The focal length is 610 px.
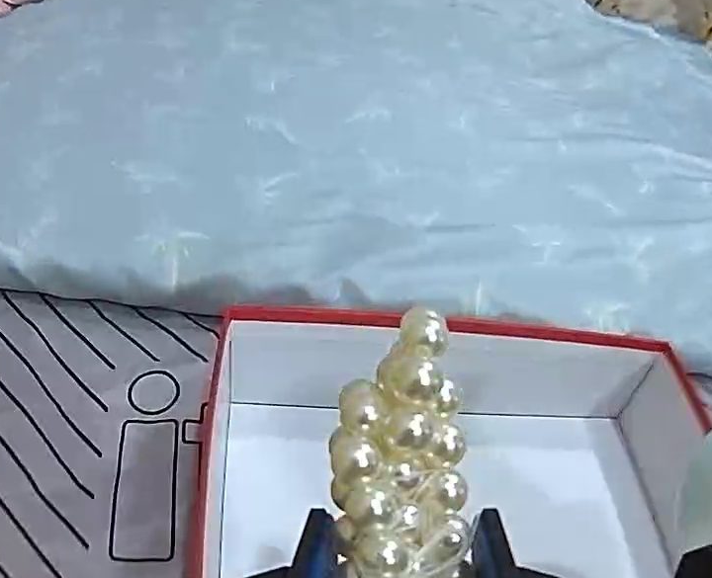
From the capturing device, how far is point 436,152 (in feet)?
1.512

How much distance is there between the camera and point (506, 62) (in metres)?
0.683

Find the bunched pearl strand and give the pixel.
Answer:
(402, 516)

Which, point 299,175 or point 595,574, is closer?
point 595,574

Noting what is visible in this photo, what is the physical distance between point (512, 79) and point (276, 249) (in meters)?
0.429

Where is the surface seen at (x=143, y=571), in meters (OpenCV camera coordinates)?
(-0.090, 0.114, 0.221)

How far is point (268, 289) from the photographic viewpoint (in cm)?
32.2

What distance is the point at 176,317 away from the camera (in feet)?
1.090

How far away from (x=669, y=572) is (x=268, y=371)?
0.226m

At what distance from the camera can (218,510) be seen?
0.224 meters

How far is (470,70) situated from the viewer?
630mm

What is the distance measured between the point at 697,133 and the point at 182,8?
0.649 m

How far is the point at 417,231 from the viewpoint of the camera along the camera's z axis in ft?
1.228

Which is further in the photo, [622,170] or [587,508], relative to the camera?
[622,170]

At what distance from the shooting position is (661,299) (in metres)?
0.371

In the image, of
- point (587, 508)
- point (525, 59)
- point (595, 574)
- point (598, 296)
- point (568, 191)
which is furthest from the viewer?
point (525, 59)

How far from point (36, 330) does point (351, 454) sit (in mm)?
255

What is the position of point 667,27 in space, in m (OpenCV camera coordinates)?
(0.559, -0.505, 0.946)
